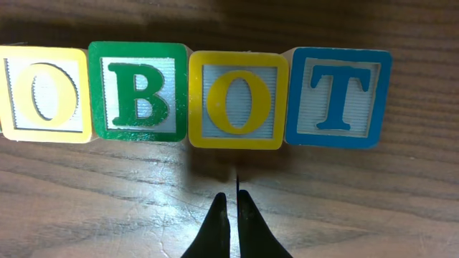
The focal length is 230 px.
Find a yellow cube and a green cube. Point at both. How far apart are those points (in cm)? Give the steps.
Yellow cube: at (45, 108), depth ≈ 7.1 cm
Green cube: at (138, 69), depth ≈ 6.9 cm
Offset across the image ≈ 3.2 cm
Depth offset = 7.1 − 6.9 = 0.2 cm
Distance = √(offset across the image² + depth offset²) = √(3.2² + 0.2²) = 3.2 cm
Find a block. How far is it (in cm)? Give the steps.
Location: (238, 79)
Opposite edges: (188, 99), (285, 101)
Span in the image = √((285 − 188)² + (101 − 99)²) = 97 px
Real span ≈ 2.9 cm
Depth = focal length × real span ÷ span in the image = 230 × 2.9 ÷ 97 = 6.9 cm
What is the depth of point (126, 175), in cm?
10.8
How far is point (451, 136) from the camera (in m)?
0.101
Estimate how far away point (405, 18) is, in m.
0.092
